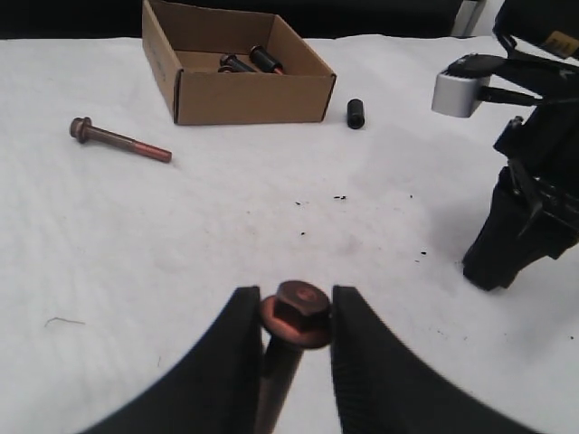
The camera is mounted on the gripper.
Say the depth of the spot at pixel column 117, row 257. It's roughly 26.9 centimeters from the lens.
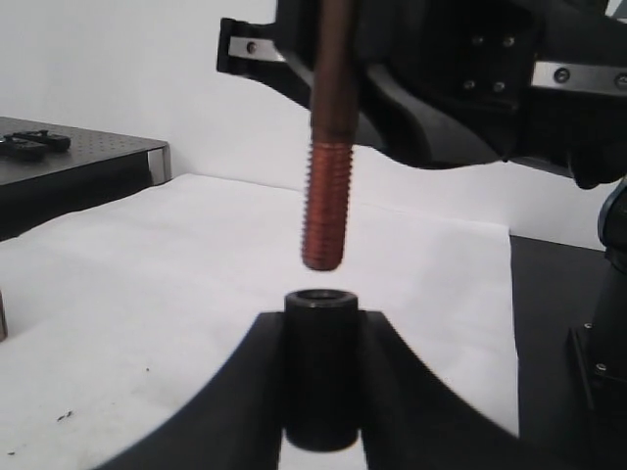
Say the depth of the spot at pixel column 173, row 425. It's roughly 7.1 centimeters from the lens.
